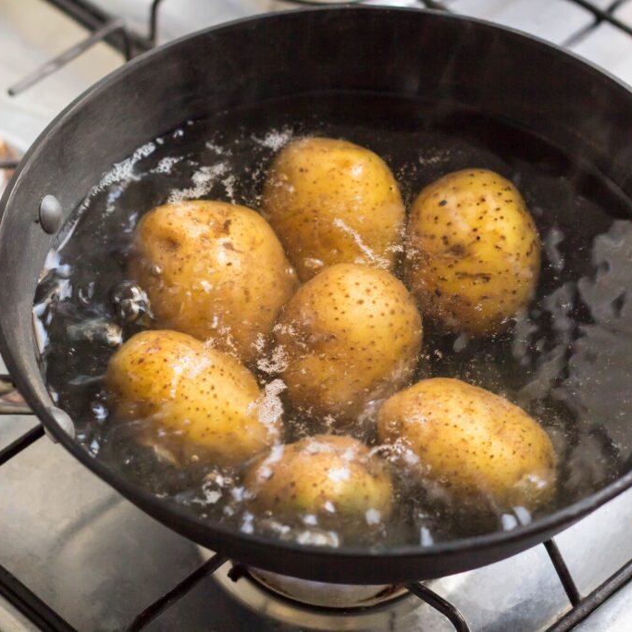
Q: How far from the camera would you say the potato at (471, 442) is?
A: Maybe 50.1 centimeters.
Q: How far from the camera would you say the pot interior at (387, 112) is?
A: Maybe 60.9 centimeters.
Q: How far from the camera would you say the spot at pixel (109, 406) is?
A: Maybe 51.9 centimeters.
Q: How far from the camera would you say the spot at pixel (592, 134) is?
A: Maybe 58.0 centimeters.
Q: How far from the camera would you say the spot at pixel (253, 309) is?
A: Maybe 53.6 centimeters.
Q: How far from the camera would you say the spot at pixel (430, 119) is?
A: Maybe 60.7 centimeters.
